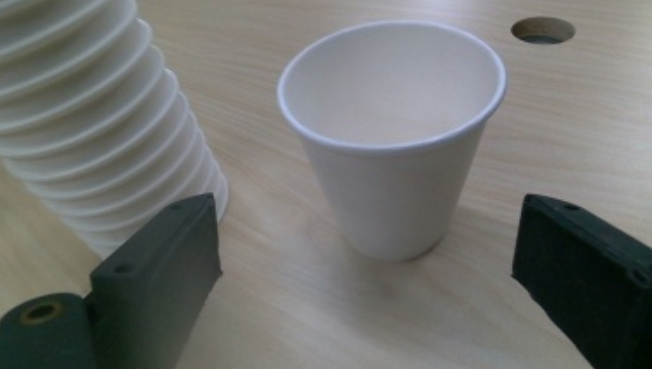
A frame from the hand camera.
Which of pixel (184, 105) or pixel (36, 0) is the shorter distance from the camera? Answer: pixel (36, 0)
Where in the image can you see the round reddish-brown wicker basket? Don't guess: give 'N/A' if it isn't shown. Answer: N/A
